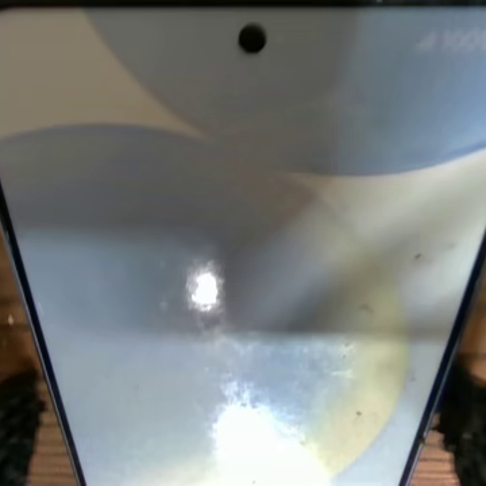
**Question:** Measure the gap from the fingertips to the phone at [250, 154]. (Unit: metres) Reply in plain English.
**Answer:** The straight-line distance between the gripper tips and the phone at [250, 154] is 0.056 metres.

